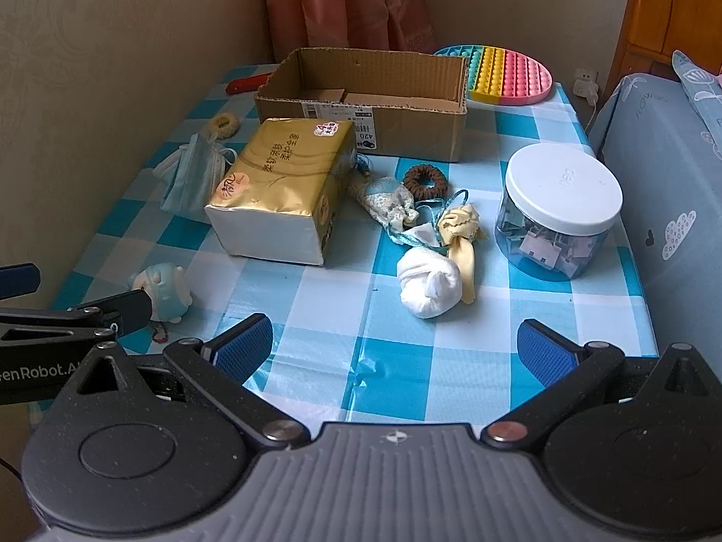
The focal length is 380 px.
Out of the dark-brown scrunchie at (x=416, y=179) and the jar at (x=561, y=205), the wider one in real life is the jar.
Carrying the dark-brown scrunchie at (x=416, y=179) to the jar at (x=561, y=205) means a horizontal move to the right in the frame.
